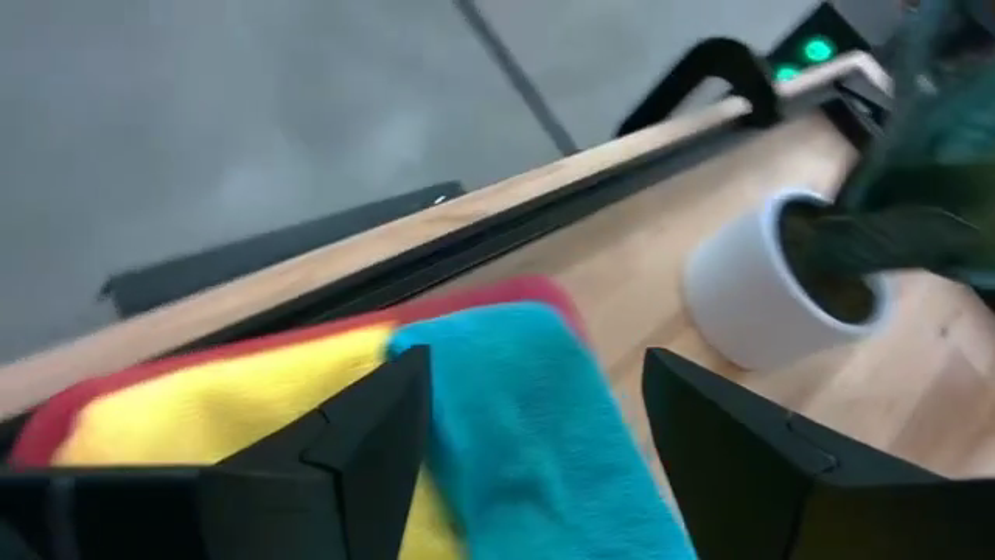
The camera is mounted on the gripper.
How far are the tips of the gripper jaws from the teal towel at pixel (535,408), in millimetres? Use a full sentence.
Distance from the claw tips to the teal towel at pixel (535,408) is estimated at 81 mm.
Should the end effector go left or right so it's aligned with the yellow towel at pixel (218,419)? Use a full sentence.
Compared with the jaws, the yellow towel at pixel (218,419) is off to the left.
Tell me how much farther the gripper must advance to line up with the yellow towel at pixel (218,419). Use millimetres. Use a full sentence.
The forward offset of the yellow towel at pixel (218,419) from the gripper's fingertips along the gripper's pointing direction is 30 mm.
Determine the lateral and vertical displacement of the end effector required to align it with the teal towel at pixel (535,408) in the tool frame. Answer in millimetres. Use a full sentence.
Aligning the claw with the teal towel at pixel (535,408) in the gripper's own frame takes 2 mm to the right and 51 mm down.
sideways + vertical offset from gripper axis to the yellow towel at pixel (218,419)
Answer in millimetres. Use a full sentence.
In the gripper frame, pointing the fingers straight at the yellow towel at pixel (218,419) calls for a shift of 95 mm to the left and 33 mm down.
